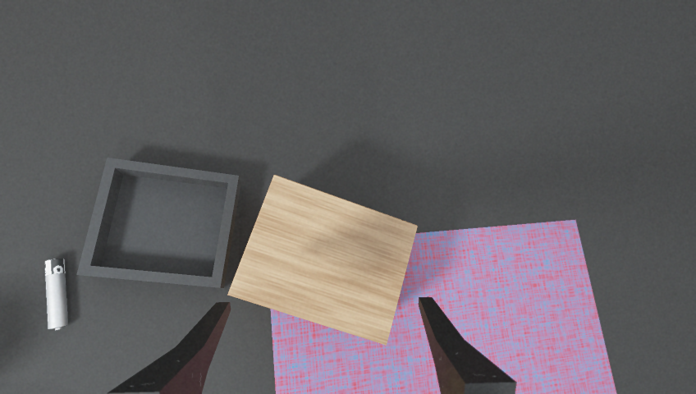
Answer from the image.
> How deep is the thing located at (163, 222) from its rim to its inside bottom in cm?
Approximately 1.6 centimetres.
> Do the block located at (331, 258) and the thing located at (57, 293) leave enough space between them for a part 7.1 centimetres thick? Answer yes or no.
Yes.
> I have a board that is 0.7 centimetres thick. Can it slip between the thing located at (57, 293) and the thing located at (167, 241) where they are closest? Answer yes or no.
Yes.
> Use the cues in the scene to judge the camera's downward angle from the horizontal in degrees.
Approximately 72 deg.
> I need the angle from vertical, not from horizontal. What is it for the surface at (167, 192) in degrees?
Approximately 90 deg.
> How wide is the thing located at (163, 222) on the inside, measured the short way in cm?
Approximately 6.6 centimetres.
